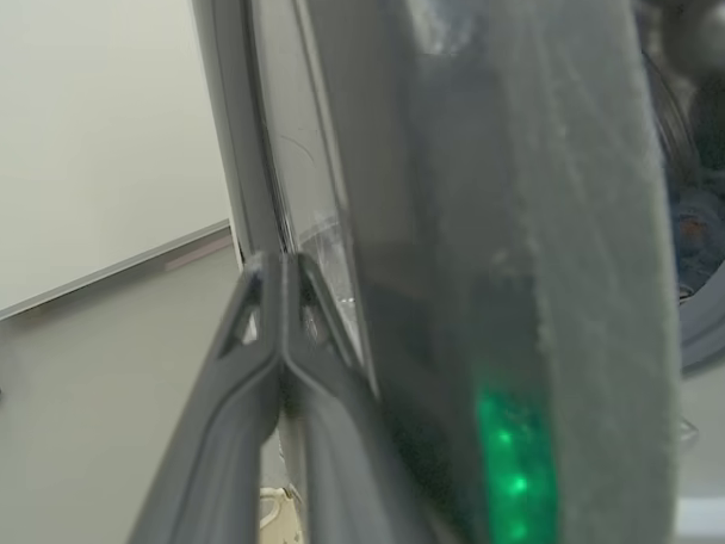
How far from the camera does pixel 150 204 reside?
1048 mm

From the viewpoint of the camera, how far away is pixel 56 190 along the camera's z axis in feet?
3.093

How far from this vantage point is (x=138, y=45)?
3.042 ft

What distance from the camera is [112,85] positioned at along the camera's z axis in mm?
940

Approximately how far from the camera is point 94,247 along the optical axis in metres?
1.010
